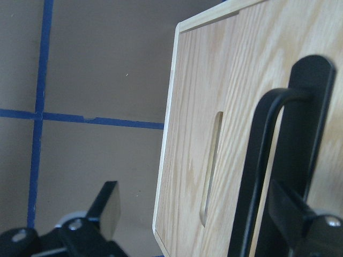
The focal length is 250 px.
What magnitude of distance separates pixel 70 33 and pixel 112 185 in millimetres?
248

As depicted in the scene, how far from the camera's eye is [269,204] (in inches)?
5.65

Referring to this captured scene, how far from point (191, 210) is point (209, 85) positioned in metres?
0.14

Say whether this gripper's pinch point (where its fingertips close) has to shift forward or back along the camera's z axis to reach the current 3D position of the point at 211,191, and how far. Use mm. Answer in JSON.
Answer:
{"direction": "forward", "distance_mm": 79}

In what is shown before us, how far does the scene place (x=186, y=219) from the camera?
0.971 feet

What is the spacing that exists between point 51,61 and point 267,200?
291 mm

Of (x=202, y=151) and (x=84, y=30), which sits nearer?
(x=202, y=151)

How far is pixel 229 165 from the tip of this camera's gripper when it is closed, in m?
0.07

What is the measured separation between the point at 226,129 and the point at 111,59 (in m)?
0.20

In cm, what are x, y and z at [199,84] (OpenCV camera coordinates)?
(2.6, -5.0, 28.7)

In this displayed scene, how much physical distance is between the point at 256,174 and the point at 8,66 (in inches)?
11.98

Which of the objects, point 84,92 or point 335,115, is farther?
point 84,92

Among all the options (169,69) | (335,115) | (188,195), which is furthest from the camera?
(169,69)

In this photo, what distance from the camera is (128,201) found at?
1.270ft

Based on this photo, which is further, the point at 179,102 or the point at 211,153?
the point at 179,102

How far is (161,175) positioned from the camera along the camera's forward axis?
38.1 cm

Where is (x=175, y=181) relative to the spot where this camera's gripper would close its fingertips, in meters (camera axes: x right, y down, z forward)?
(-0.013, 0.034, 0.176)

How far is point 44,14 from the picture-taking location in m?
0.30

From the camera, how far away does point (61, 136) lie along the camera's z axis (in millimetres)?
333

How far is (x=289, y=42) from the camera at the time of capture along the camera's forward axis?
6.47 inches

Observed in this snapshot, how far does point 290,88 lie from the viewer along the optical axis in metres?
0.14

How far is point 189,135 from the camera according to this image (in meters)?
0.30

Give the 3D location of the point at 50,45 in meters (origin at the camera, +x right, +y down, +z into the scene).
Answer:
(-0.153, -0.100, 0.306)

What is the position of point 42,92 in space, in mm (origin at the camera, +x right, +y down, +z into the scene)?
(-167, -44, 314)

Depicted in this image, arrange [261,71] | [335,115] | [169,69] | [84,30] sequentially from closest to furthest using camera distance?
[335,115], [261,71], [84,30], [169,69]

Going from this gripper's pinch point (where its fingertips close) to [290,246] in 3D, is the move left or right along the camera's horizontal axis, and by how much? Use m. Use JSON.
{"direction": "right", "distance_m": 0.043}

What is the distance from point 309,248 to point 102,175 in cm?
32.2
